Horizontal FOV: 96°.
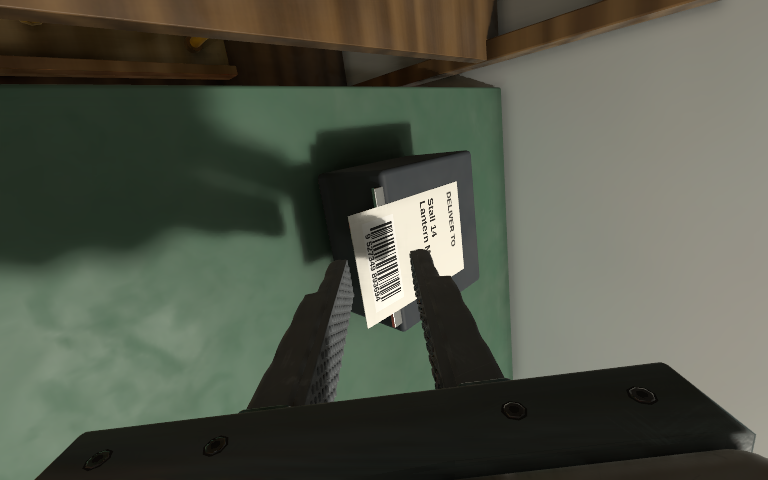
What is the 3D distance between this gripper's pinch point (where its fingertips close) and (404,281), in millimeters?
43

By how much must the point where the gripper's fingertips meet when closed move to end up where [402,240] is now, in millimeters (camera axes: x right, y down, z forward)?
(15, -20, 32)

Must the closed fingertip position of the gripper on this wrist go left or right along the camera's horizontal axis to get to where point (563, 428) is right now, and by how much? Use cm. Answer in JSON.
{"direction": "right", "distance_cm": 3.3}

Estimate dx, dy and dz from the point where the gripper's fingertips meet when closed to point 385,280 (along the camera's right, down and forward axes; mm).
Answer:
(3, 7, 25)

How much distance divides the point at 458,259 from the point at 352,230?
120mm

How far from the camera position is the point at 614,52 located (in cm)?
37.1

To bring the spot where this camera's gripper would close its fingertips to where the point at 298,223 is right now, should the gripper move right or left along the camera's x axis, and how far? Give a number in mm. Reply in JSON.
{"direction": "left", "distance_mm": 64}

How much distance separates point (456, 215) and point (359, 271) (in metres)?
0.109

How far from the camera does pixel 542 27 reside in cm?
37.9

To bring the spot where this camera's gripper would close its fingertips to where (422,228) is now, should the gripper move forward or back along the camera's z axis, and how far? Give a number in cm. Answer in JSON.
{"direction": "forward", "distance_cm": 4.7}

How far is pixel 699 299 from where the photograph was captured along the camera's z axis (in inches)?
14.98

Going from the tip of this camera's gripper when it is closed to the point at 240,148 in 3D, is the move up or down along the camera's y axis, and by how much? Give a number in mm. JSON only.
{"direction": "up", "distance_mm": 81}

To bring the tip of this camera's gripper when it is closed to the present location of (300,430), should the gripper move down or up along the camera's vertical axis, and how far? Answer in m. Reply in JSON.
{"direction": "down", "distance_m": 0.018}

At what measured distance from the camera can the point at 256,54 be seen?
0.536 metres

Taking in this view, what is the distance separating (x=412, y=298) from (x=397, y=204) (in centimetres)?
7.1

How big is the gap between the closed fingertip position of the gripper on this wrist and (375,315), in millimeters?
38

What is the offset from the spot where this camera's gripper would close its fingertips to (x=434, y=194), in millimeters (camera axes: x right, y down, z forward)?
(40, -54, 53)

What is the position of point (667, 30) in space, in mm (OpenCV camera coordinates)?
(277, -205, 337)

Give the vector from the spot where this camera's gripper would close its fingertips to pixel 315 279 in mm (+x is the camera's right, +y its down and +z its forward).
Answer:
(-55, 12, 76)

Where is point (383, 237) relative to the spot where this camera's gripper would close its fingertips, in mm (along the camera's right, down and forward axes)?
(1, -22, 19)
